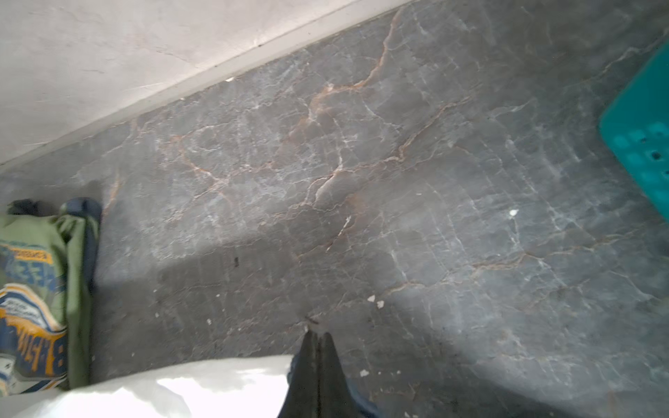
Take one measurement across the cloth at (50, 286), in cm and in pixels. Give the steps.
Physical span ≈ 17.7 cm
Edge pixels: (50, 216), (50, 387)
Apparent span = 387 − 216 = 171 px
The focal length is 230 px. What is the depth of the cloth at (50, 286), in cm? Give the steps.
Distance = focal length × physical span ÷ apparent span = 230 × 17.7 ÷ 171 = 23.8 cm
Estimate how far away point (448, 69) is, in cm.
17.1
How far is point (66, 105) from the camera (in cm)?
27.7
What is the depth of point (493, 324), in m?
0.155
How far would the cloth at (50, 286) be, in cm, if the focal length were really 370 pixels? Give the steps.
Distance = focal length × physical span ÷ apparent span = 370 × 17.7 ÷ 171 = 38.3 cm
